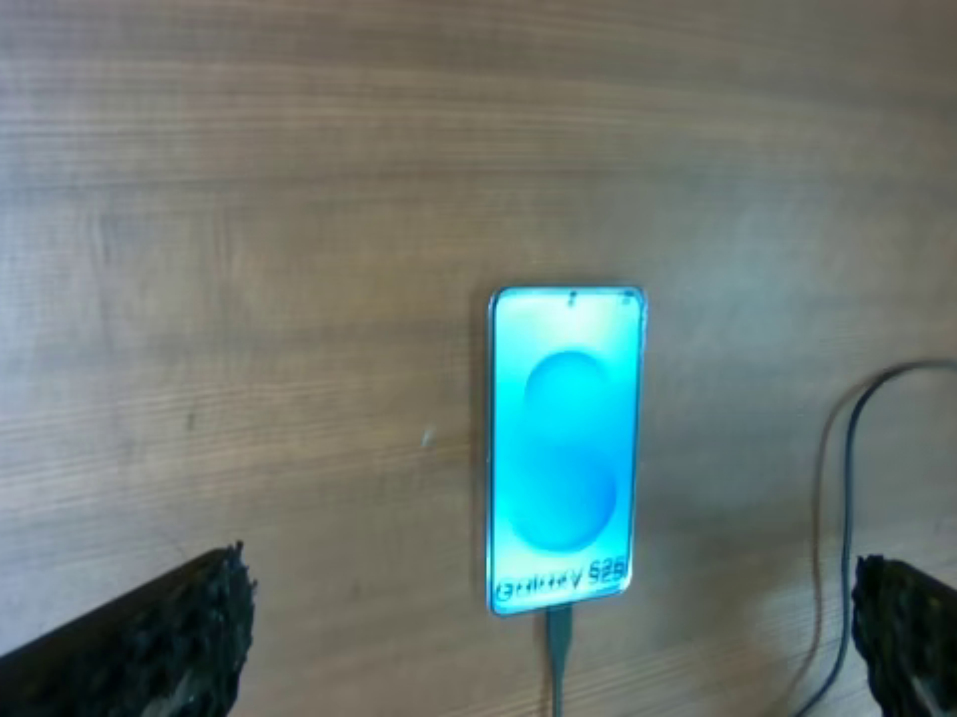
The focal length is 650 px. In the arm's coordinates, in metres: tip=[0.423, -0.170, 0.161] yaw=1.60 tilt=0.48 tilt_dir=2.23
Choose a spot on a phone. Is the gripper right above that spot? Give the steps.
Phone: pixel (567, 331)
Going straight down, the gripper lands at: (389, 370)
Gap right in the picture: about 0.073 m
Gap up in the picture: about 0.013 m
Picture right, in the arm's axes = (cos(yaw), sin(yaw)) = (cos(1.60), sin(1.60)) = (-0.029, 1.000)
Picture up, in the arm's axes = (-sin(yaw), cos(yaw)) = (-1.000, -0.029)
Move = gap right * picture right + gap up * picture up = 0.073 * (-0.029, 1.000) + 0.013 * (-1.000, -0.029) = (-0.015, 0.073) m
Goal = tip + move = (0.423, -0.170) + (-0.015, 0.073) = (0.408, -0.097) m
Distance to move = sqrt((-0.015)^2 + 0.073^2) = 0.075 m
Lined up (within 0.02 m)? 0.075 >= 0.02, so no
